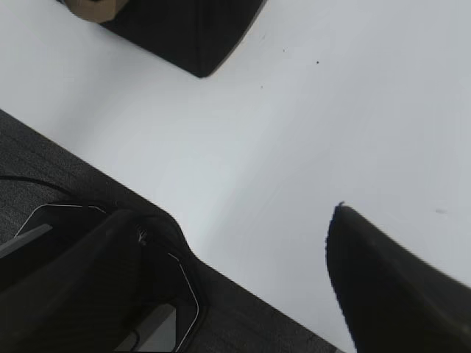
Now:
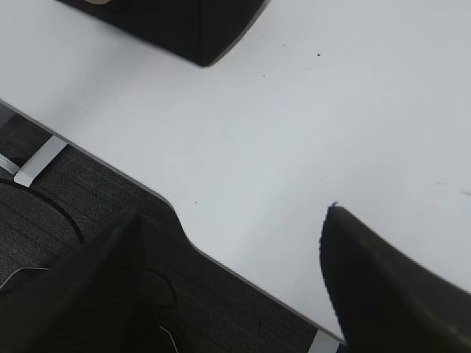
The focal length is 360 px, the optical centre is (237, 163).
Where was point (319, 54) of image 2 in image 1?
[317, 62]
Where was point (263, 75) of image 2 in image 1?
[263, 87]
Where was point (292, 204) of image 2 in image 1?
[286, 224]
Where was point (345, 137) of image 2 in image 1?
[338, 157]
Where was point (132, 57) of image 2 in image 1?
[133, 67]
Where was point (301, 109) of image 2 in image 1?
[298, 126]
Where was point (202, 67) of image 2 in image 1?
[200, 78]
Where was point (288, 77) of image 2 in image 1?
[287, 89]
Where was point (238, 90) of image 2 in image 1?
[238, 105]
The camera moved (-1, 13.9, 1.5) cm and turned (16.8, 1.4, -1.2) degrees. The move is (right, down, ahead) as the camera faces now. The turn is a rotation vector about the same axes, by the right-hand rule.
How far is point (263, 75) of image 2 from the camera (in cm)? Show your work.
Same point in image 1: (263, 87)
Lens distortion: small
Without the rotation = (263, 87) rotated by (-16.8, -1.4, 1.2) degrees = (254, 194)
Parallax in y = 194 - 75 = 119 px
Pixels from centre = 194 - 163 = 31 px
Depth = (focal length × move down - pixels from centre × move ahead) / parallax = (360 × 13.9 - 31 × 1.5) / 119 = (5004 - 46.5) / 119 = 4957.5 / 119 = 41.7 cm
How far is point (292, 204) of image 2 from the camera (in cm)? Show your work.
Same point in image 1: (286, 224)
Lens distortion: small
Without the rotation = (286, 224) rotated by (-16.8, -1.4, 1.2) degrees = (279, 343)
Parallax in y = 343 - 204 = 139 px
Pixels from centre = 343 - 163 = 180 px
Depth = (focal length × move down - pixels from centre × move ahead) / parallax = (360 × 13.9 - 180 × 1.5) / 139 = (5004 - 270) / 139 = 4734 / 139 = 34.1 cm
